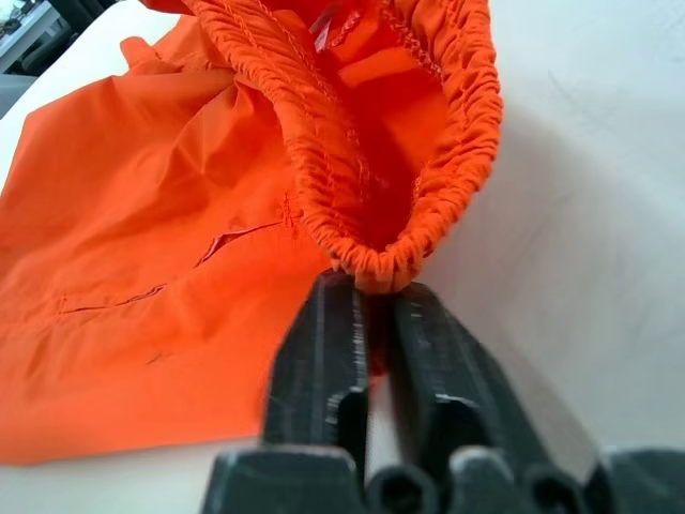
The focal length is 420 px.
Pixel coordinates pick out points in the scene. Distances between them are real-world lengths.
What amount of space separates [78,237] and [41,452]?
0.108 meters

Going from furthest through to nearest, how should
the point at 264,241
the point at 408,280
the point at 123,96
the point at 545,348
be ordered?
1. the point at 123,96
2. the point at 264,241
3. the point at 545,348
4. the point at 408,280

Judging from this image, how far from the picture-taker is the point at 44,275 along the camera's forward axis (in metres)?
0.215

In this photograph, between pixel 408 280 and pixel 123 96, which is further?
pixel 123 96

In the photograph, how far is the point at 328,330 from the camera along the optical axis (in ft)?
0.221

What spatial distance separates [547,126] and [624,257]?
56 millimetres

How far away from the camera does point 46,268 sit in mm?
218

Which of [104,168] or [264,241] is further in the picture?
[104,168]

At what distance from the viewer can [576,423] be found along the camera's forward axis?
3.81 inches

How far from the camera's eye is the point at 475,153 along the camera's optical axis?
80 mm

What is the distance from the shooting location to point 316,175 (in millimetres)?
90

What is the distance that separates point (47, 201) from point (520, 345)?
254mm

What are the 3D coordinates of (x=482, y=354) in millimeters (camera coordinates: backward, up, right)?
(-67, -16, 23)

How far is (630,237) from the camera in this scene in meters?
0.113

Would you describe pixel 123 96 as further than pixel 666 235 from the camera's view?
Yes

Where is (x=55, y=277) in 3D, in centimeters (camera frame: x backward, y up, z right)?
(-21.1, -1.1, -14.2)

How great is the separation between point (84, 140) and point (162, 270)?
0.115 metres

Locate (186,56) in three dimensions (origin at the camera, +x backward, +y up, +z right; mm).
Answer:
(-255, 122, -92)

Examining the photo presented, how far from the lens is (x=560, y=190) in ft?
0.428

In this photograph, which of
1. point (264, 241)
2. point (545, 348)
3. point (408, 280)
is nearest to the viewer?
point (408, 280)

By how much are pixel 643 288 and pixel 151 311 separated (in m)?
0.160

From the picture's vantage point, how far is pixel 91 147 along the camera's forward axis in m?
0.235

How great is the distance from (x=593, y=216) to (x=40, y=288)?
0.241 meters
